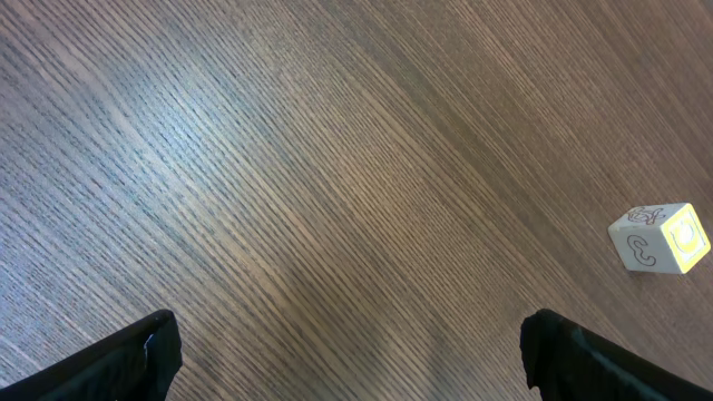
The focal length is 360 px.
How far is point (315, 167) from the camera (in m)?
0.172
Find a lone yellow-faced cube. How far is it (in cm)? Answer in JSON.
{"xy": [660, 237], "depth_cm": 19.5}
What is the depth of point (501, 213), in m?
0.201
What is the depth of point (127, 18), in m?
0.155
